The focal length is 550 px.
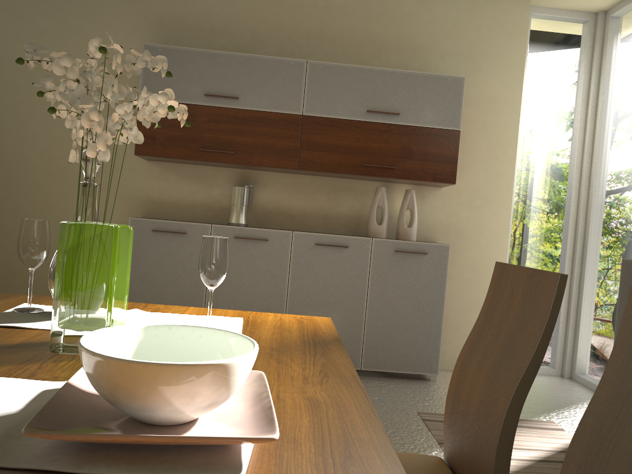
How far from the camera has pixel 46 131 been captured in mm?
4147

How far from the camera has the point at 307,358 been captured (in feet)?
3.82

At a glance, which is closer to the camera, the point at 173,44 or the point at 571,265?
the point at 173,44

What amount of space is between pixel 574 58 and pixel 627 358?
4.28m

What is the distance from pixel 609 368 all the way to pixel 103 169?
3.96 metres

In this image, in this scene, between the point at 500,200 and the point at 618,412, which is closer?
the point at 618,412

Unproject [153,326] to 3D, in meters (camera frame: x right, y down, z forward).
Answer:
(-0.25, 0.14, 0.83)

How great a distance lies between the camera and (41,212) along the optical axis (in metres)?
4.16

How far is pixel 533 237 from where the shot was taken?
14.8 ft

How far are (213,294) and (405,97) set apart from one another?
1976 millimetres

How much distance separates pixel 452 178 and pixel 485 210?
552mm

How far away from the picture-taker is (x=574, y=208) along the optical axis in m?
4.50

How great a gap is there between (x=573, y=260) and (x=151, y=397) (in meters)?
4.51

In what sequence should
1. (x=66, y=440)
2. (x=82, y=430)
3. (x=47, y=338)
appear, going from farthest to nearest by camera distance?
1. (x=47, y=338)
2. (x=82, y=430)
3. (x=66, y=440)

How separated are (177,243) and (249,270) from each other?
0.54 meters

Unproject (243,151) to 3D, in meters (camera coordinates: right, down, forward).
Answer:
(-0.52, -0.61, 3.90)

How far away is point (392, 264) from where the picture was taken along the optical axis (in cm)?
398

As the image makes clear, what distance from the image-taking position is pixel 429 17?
429 cm

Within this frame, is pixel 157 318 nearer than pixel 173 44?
Yes

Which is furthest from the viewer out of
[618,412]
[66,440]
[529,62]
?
[529,62]

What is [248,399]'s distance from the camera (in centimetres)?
79

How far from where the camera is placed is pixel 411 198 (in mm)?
4126

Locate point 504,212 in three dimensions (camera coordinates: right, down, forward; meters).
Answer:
(1.50, -0.20, 4.37)
